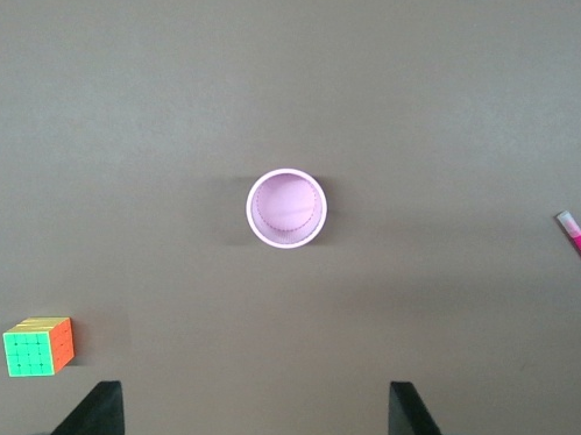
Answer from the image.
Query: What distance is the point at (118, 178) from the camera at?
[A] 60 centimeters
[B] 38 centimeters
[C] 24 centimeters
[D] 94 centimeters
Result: A
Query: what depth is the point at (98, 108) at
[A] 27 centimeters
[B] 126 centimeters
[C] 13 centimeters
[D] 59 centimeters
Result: D
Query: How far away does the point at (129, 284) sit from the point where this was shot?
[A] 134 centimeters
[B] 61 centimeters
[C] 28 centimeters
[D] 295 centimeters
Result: B
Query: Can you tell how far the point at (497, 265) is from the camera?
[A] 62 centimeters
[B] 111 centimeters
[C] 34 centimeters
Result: A
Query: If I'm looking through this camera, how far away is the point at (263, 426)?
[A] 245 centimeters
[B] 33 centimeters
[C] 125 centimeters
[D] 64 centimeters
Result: D
